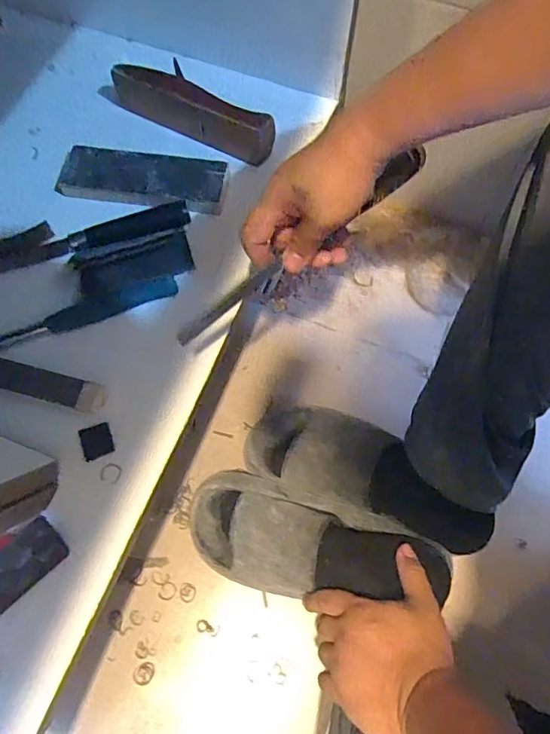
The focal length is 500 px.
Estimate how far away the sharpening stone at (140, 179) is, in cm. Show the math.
Endpoints: (60, 170), (224, 189)
True span ≈ 18.1 cm
Span in pixels = √((224 - 60)² + (189 - 170)²) = 165 px
Depth = focal length × true span / span in pixels = 500 × 18.1 / 165 = 54.8 cm
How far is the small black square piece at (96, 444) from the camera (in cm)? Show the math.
Endpoints: (91, 425), (101, 457)
True span ≈ 3.0 cm
Span in pixels = √((101 - 91)² + (457 - 425)²) = 34 px
Depth = focal length × true span / span in pixels = 500 × 3.0 / 34 = 44.1 cm
